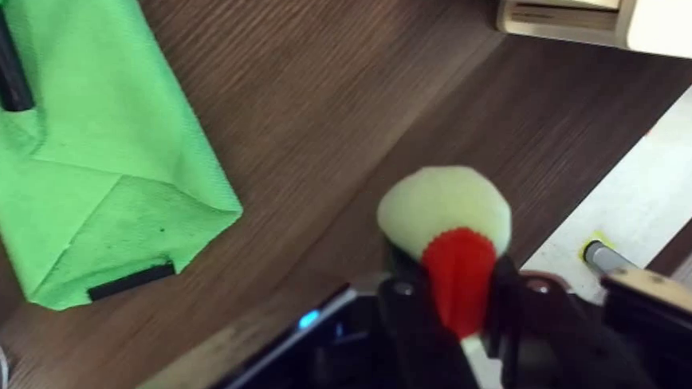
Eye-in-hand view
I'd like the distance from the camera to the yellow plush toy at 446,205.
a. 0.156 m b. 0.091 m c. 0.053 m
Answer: a
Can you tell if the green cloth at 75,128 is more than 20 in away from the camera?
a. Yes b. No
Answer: b
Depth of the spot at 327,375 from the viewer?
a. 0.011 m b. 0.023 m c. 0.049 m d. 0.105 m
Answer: d
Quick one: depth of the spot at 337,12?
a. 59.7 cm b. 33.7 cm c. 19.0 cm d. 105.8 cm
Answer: b
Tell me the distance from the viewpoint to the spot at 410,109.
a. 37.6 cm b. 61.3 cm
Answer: a
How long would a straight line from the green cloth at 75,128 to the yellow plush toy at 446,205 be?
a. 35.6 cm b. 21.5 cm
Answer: b
